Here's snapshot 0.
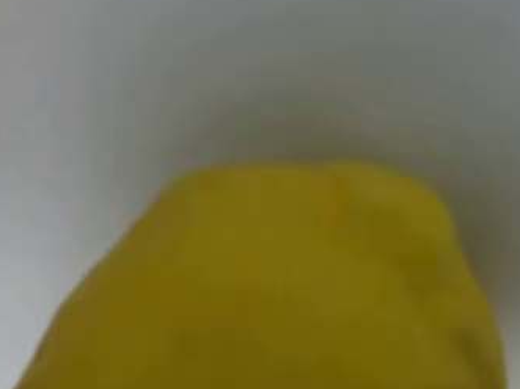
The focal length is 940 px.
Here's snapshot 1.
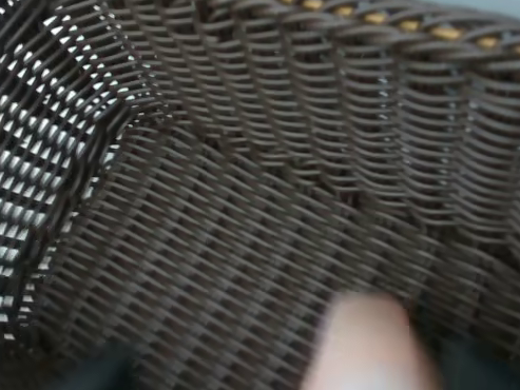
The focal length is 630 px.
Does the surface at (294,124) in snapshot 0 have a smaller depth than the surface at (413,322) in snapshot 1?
Yes
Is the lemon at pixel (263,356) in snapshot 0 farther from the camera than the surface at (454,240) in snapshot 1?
No
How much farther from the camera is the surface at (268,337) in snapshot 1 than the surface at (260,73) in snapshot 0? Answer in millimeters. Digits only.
114
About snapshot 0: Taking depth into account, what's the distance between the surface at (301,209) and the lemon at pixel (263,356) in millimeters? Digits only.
21
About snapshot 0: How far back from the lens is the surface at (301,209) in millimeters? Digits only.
113
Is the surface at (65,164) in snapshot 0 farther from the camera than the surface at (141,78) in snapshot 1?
No
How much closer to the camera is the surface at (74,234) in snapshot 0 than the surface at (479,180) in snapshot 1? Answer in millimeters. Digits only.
51
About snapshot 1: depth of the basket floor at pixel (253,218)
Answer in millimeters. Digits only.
284
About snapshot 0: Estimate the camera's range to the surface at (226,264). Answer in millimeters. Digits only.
107
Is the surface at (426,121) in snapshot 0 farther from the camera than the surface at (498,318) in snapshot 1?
No
